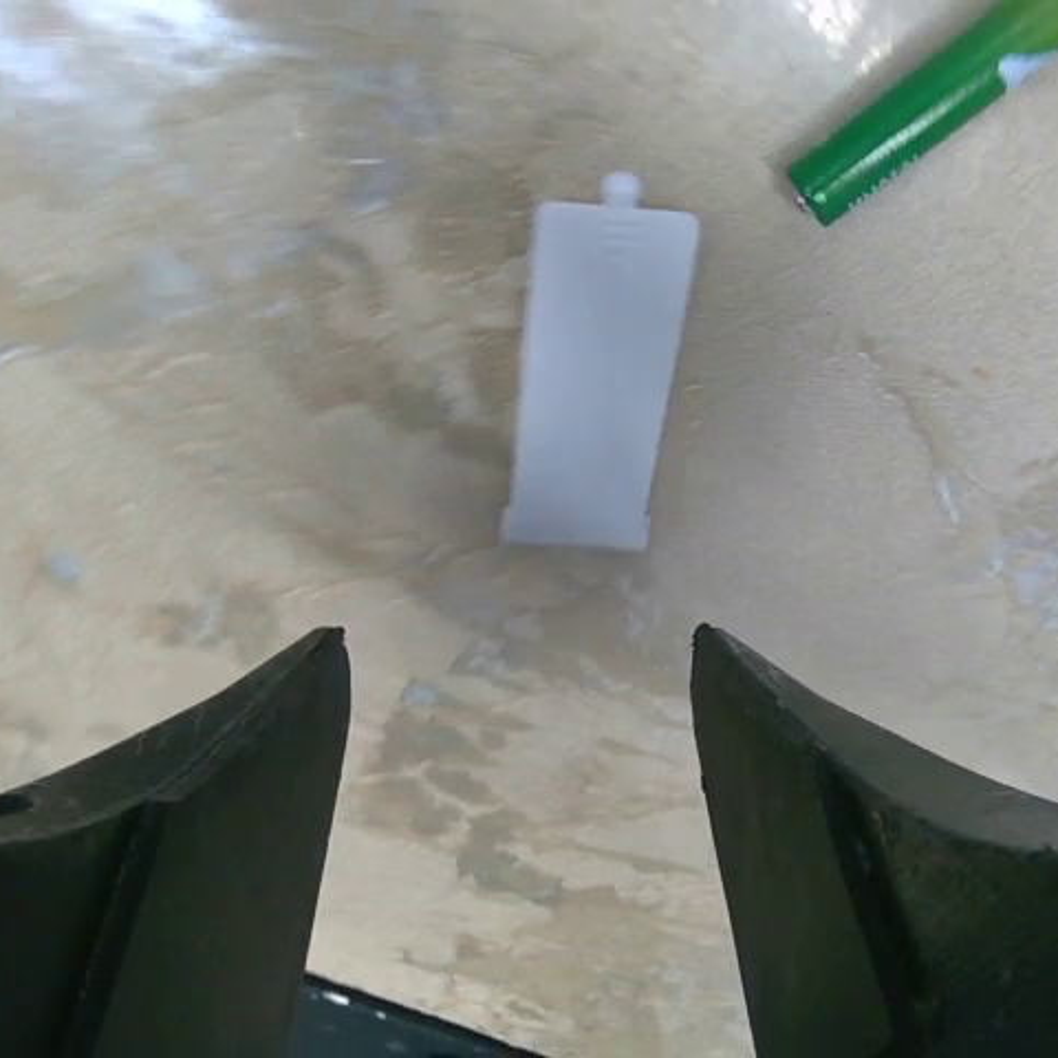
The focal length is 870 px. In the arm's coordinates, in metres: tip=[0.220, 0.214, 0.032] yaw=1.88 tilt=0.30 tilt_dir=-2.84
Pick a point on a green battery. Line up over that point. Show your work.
Green battery: at (893, 126)
Where the gripper would land: (519, 573)
Offset right in the picture ≈ 0.049 m
Offset up in the picture ≈ 0.081 m
Picture right, in the arm's axes = (cos(yaw), sin(yaw)) = (cos(1.88), sin(1.88)) = (-0.304, 0.953)
Picture up, in the arm's axes = (-sin(yaw), cos(yaw)) = (-0.953, -0.304)
Move = offset right · picture right + offset up · picture up = 0.049 · (-0.304, 0.953) + 0.081 · (-0.953, -0.304) = (-0.092, 0.022) m
Target = tip + move = (0.220, 0.214) + (-0.092, 0.022) = (0.128, 0.236) m
Distance to move = √((-0.092)² + 0.022²) = 0.095 m
Already lined up (within 0.02 m)? 0.095 ≥ 0.02, so no
